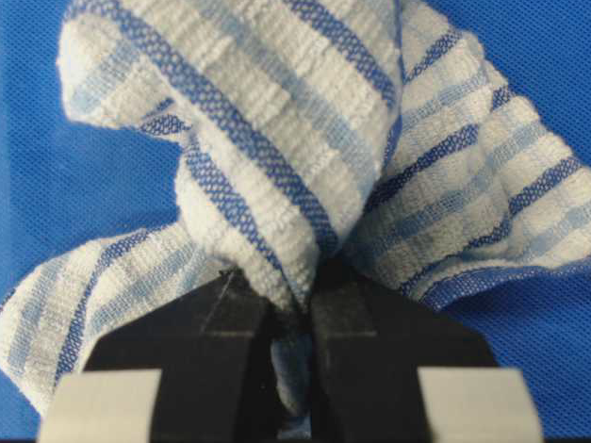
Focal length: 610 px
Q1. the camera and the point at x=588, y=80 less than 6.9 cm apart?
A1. no

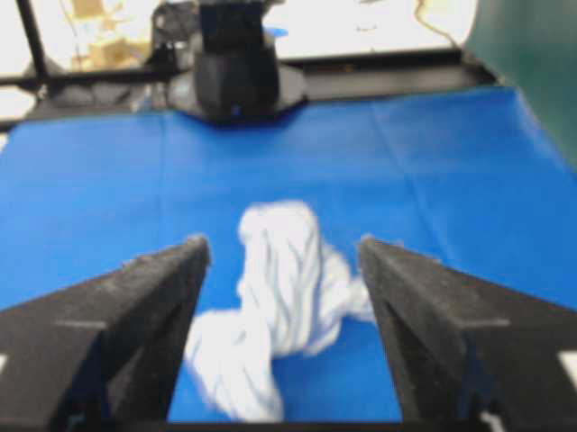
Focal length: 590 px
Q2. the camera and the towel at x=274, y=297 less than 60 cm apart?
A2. yes

